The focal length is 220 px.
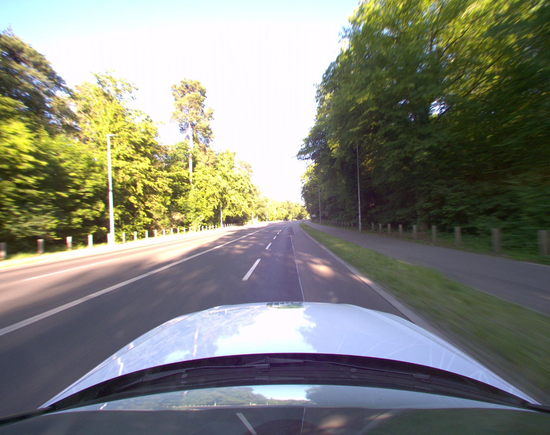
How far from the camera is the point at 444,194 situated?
1246cm

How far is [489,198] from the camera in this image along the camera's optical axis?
38.9 ft

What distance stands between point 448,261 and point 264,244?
968 cm

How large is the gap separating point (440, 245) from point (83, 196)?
24.8 metres

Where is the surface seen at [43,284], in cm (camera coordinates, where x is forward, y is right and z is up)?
(585, -587, -167)

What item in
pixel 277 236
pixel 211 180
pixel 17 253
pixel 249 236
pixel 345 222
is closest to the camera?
pixel 17 253

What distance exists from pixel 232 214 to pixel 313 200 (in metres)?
26.5

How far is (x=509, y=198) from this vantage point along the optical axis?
10.4 meters

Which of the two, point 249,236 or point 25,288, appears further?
point 249,236

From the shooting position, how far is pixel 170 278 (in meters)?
6.17

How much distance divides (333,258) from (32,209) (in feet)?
54.5

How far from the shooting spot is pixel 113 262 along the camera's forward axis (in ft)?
29.4

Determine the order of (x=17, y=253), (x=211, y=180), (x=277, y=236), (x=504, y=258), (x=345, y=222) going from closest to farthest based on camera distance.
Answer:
1. (x=504, y=258)
2. (x=17, y=253)
3. (x=277, y=236)
4. (x=345, y=222)
5. (x=211, y=180)

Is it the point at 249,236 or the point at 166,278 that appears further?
the point at 249,236

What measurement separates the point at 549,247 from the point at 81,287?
43.1 ft

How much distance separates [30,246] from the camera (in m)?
13.6

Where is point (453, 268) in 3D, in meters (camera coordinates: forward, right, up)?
(6.11, 5.01, -1.40)

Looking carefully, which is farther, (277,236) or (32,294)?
(277,236)

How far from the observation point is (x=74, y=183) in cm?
1672

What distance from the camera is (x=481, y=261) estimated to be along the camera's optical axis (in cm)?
666

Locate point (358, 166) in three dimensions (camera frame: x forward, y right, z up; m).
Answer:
(21.11, 8.06, 4.78)

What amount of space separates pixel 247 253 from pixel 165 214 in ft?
68.7

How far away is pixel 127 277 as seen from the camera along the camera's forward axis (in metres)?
6.32
